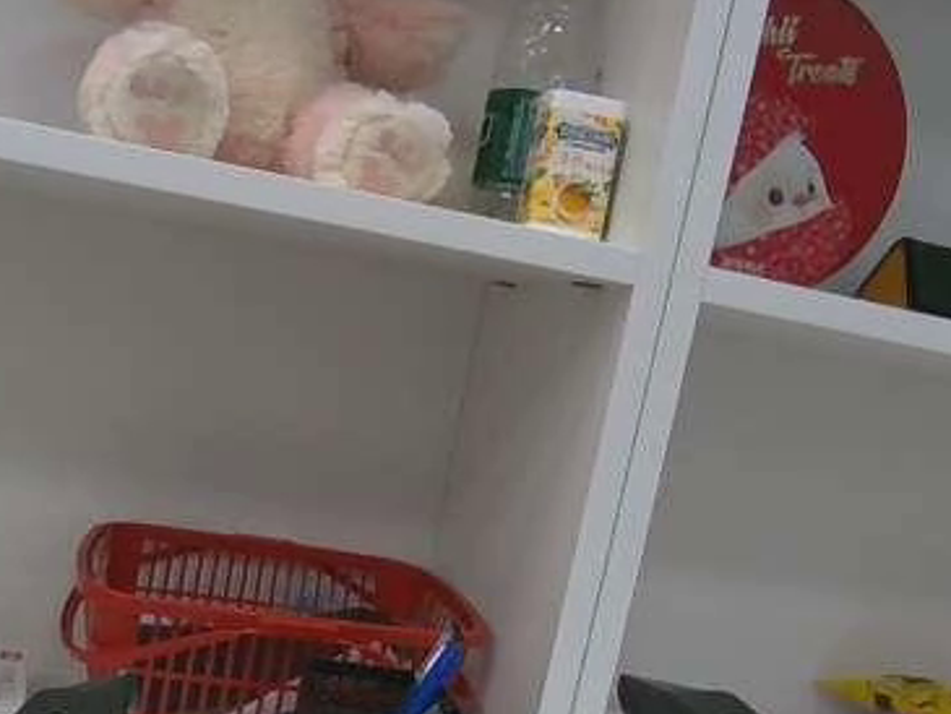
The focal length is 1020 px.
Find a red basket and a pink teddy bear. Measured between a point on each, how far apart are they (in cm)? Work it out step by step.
Red basket: pixel (220, 618), depth ≈ 55.7 cm
Pink teddy bear: pixel (261, 58), depth ≈ 56.1 cm
Difference across the image ≈ 30.9 cm
Depth difference = 56.1 - 55.7 = 0.4 cm
Straight-line distance = sqrt(difference across the image^2 + depth difference^2) = sqrt(30.9^2 + 0.4^2) = 30.9 cm
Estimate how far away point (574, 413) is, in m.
0.561
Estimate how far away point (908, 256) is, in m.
0.703
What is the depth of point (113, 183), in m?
0.478
